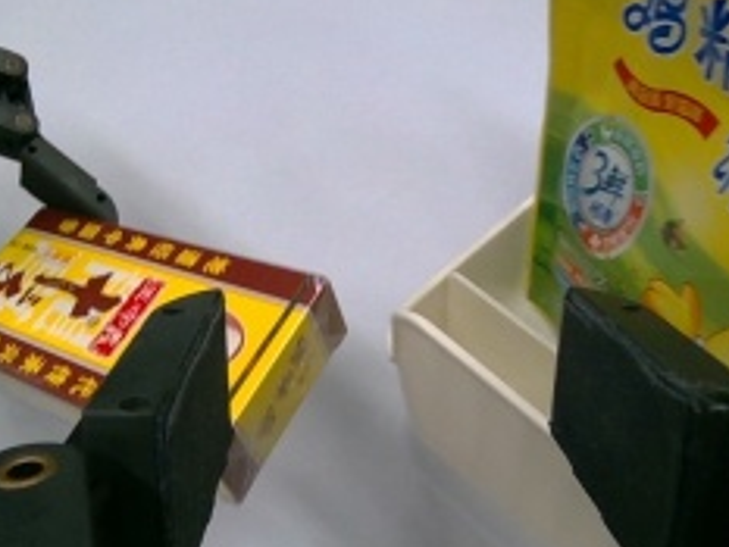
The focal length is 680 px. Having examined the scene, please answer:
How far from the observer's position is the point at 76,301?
19.8 cm

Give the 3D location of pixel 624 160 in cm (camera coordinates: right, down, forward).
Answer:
(7.5, -3.2, 20.1)

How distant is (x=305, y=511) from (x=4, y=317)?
0.398ft

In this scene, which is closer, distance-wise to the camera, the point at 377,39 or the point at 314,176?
the point at 314,176

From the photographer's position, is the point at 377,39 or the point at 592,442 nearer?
the point at 592,442

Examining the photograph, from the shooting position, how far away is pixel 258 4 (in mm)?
472

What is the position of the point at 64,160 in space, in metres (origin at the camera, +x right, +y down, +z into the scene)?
(-0.102, -0.038, 0.227)

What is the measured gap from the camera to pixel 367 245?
1.056ft

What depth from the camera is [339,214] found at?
0.336m

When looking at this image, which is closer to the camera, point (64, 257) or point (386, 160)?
point (64, 257)

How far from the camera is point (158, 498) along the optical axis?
6.8cm

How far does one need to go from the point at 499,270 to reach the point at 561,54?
84mm

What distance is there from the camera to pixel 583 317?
93 mm

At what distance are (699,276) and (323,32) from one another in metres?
0.331

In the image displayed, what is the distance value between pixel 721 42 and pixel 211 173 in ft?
0.866

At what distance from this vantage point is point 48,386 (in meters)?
0.179

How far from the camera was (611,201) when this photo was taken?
207 mm
